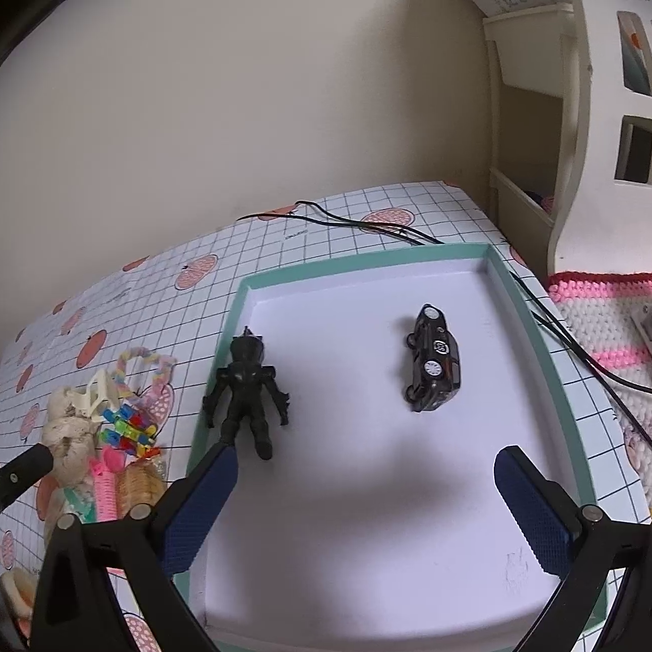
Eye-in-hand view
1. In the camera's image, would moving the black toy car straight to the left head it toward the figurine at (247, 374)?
yes
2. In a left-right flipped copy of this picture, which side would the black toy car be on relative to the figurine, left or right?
left
